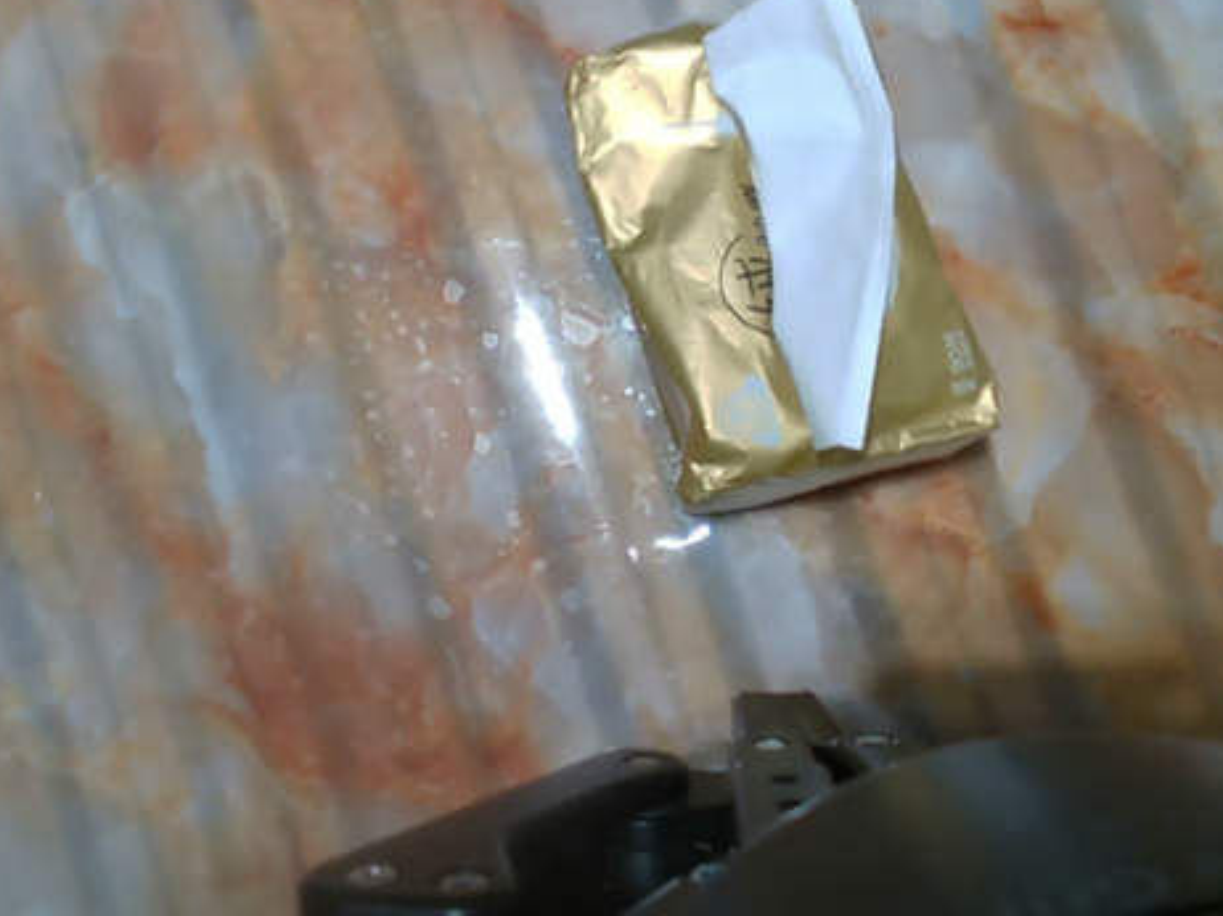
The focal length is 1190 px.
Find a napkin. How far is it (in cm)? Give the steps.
Position in the image: (792, 67)
Edge pixels: (766, 223), (893, 193)
Apparent size = √((893 − 766)² + (223 − 193)²) = 130 px
Actual size ≈ 3.6 cm
Depth = focal length × actual size ÷ apparent size = 1190 × 3.6 ÷ 130 = 33.0 cm
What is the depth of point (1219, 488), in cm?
37.2
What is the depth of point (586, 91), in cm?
34.2
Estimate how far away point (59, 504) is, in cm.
40.7
